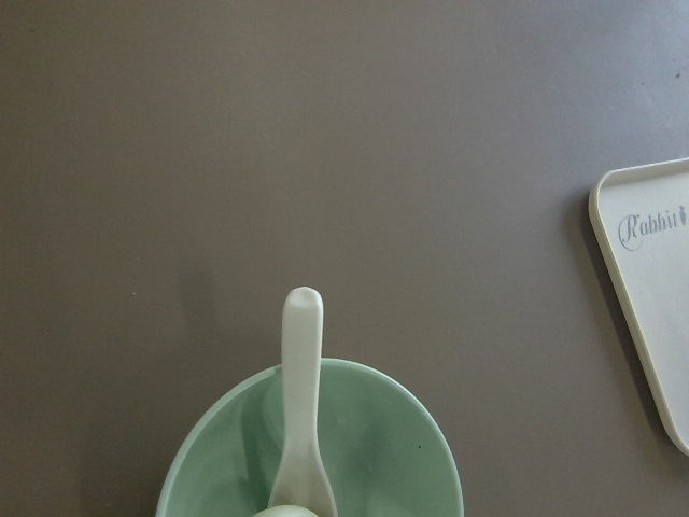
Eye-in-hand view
Depth-wise, which is further back, the spot at (552, 129) or the spot at (28, 109)? Use a full sentence.
Of the two, the spot at (552, 129) and the spot at (28, 109), the farther is the spot at (552, 129).
What's the camera's distance to the spot at (663, 351)? Use a full sentence.
The distance between the lens and the spot at (663, 351) is 14.7 inches.
depth from camera for the spot at (248, 196)
Use a full sentence.
From the lens, the spot at (248, 196) is about 11.3 inches away.
How much distance separates the camera from the spot at (206, 280)? Use a full sentence.
In this image, the depth of the spot at (206, 280) is roughly 10.6 inches.
Check: the spot at (97, 47) nearer than 6 inches to camera? (yes/no)
no
Tell me if the spot at (268, 129) is nearer to the camera than 7 inches. (yes/no)
no
